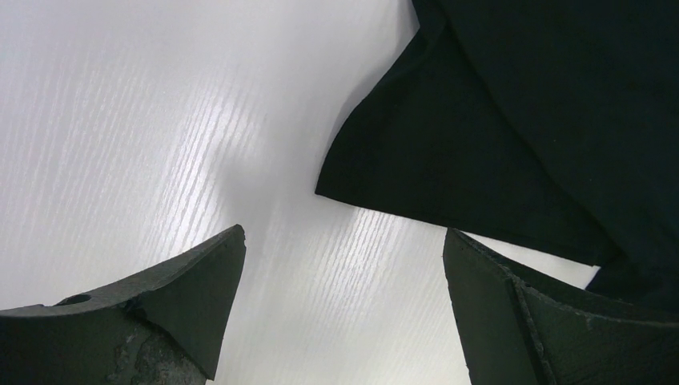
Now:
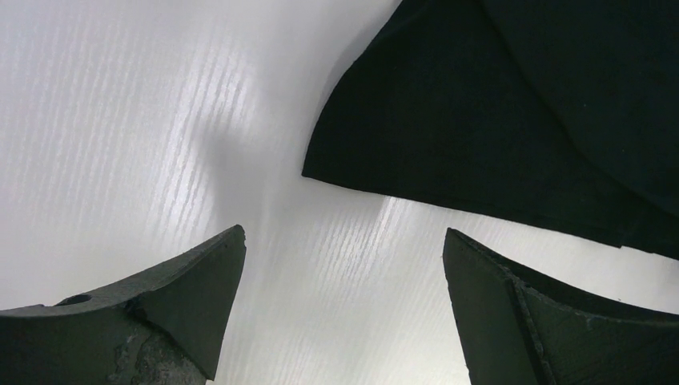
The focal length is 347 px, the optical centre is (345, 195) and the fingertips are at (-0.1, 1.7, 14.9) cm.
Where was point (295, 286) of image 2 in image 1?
[303, 293]
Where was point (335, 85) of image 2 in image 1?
[346, 118]
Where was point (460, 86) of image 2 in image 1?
[450, 122]
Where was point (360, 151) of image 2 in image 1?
[366, 174]
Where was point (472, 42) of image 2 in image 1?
[459, 87]
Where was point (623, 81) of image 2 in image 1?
[586, 122]
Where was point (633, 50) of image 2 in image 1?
[593, 98]
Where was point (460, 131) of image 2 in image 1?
[451, 160]
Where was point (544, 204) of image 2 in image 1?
[523, 225]
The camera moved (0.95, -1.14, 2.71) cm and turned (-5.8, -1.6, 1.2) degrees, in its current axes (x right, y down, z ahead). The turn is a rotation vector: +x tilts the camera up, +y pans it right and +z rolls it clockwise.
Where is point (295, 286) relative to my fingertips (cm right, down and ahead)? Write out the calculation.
In image 1: (303, 293)
Lens distortion: small
Corrected for the turn = (303, 293) rotated by (5.8, 1.6, -1.2) degrees = (315, 257)
Shift in y = 257 − 286 = -29 px
Pixels from centre = 257 − 195 = 62 px
Depth = (focal length × move down − pixels from centre × move ahead) / shift = (347 × (-1.14) − 62 × 2.71) / (-29) = (-395.58 − 168.02) / (-29) = -563.6 / (-29) = 19.4 cm
Right of the camera = (x − centre x) × depth / focal length = (295 − 345) × 19.4 / 347 = -2.8 cm
Down from the camera = (y − centre y) × depth / focal length = (286 − 195) × 19.4 / 347 = 5.1 cm
Offset = (right, down, depth) − fingertips = (-2.8, 5.1, 19.4) − (-0.1, 1.7, 14.9) = (-2.7, 3.4, 4.5) cm
Between the fingers? no
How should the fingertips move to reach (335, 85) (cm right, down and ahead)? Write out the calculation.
In image 1: (346, 118)
Lens distortion: small
Corrected for the turn = (346, 118) rotated by (5.8, 1.6, -1.2) degrees = (354, 80)
Shift in x = 354 − 335 = 19 px
Pixels from centre = 354 − 345 = 9 px
Depth = (focal length × move right − pixels from centre × move ahead) / shift = (347 × 0.95 − 9 × 2.71) / 19 = (329.65 − 24.39) / 19 = 305.26 / 19 = 16.1 cm
Right of the camera = (x − centre x) × depth / focal length = (335 − 345) × 16.1 / 347 = -0.5 cm
Down from the camera = (y − centre y) × depth / focal length = (85 − 195) × 16.1 / 347 = -5.1 cm
Offset = (right, down, depth) − fingertips = (-0.5, -5.1, 16.1) − (-0.1, 1.7, 14.9) = (-0.4, -6.8, 1.2) cm
Between the fingers? no
